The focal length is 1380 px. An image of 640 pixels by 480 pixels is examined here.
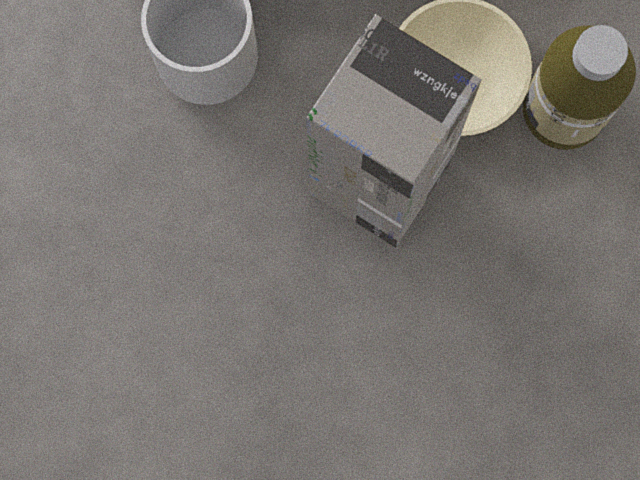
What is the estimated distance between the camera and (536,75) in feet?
2.88

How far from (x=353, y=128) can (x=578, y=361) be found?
10.66 inches

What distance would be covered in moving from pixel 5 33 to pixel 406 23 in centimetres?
27.5

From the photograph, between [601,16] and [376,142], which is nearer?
[376,142]

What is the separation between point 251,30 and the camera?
34.54 inches

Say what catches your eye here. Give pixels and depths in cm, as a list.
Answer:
- bottle [579, 86]: 83.0 cm

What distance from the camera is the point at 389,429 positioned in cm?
90.1

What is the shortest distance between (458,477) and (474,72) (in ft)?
0.89

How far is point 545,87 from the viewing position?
0.85 m

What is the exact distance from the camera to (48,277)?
920 millimetres

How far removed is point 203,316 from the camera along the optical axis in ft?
3.00

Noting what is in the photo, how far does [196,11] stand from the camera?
94.8 cm

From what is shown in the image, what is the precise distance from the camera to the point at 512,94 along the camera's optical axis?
0.92 meters

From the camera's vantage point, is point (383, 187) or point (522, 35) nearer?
point (383, 187)

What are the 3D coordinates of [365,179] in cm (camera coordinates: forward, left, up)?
(78.5, -2.6, 3.4)

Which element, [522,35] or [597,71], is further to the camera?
[522,35]

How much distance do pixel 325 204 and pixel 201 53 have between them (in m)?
0.13

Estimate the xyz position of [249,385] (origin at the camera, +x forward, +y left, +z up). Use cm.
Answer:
(90.7, 4.6, -9.5)
